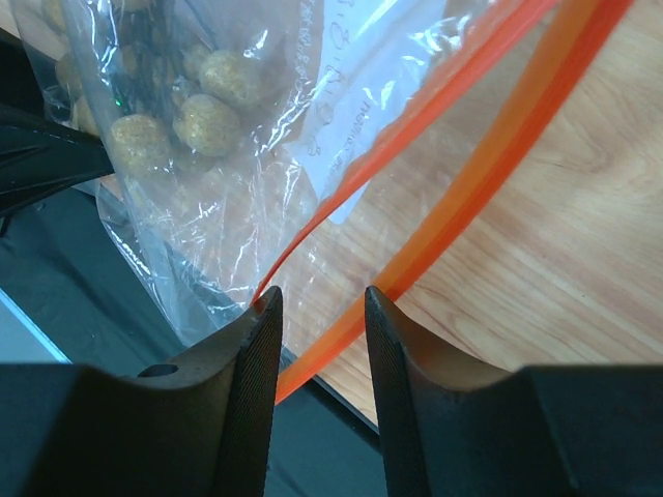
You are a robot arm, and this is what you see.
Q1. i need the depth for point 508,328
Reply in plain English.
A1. The distance between the lens and point 508,328 is 18.2 centimetres.

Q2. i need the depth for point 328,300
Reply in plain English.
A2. The distance between the lens and point 328,300 is 21.5 centimetres.

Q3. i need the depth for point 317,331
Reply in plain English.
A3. The distance between the lens and point 317,331 is 22.0 centimetres.

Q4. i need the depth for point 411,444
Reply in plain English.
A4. The distance between the lens and point 411,444 is 7.4 centimetres.

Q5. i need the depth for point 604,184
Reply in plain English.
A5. The distance between the lens and point 604,184 is 16.1 centimetres.

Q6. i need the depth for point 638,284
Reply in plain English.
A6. The distance between the lens and point 638,284 is 16.1 centimetres.

